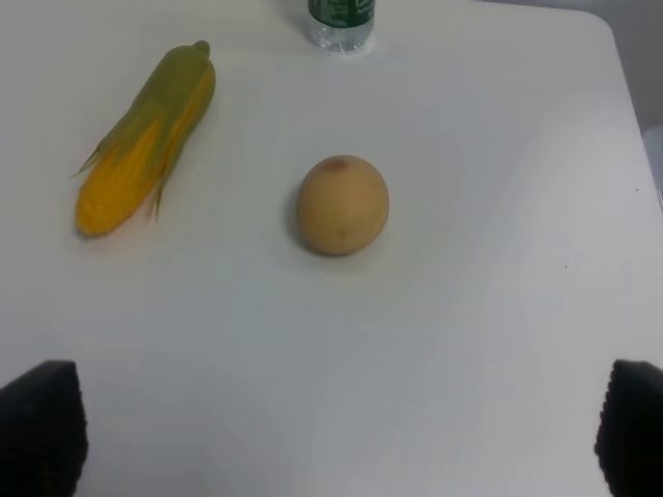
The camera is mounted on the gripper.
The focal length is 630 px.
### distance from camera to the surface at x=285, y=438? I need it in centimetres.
The surface at x=285, y=438 sits about 37.0 centimeters away.

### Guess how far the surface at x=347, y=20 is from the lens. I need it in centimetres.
It's 55.4 centimeters away.

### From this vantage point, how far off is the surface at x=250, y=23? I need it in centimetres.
It's about 60.0 centimeters away.

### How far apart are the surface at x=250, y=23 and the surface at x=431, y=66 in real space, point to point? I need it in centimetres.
They're about 17.6 centimeters apart.

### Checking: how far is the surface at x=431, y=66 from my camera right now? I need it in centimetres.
I'd say 58.0 centimeters.

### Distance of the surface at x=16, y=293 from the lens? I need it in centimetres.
It's about 41.5 centimeters away.

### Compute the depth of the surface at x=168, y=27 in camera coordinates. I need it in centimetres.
Around 58.8 centimeters.

